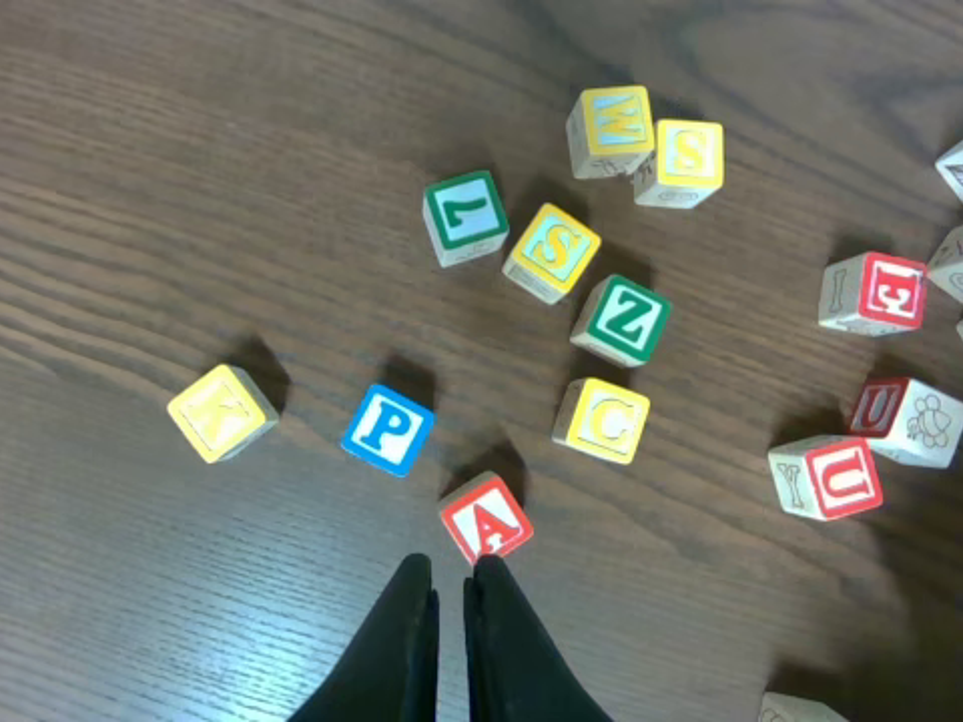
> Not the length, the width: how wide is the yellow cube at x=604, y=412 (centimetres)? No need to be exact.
3
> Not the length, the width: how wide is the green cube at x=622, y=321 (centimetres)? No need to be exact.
3
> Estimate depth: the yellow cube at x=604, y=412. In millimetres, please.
276
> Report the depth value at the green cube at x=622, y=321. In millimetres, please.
280
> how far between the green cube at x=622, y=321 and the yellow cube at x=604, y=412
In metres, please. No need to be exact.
0.04
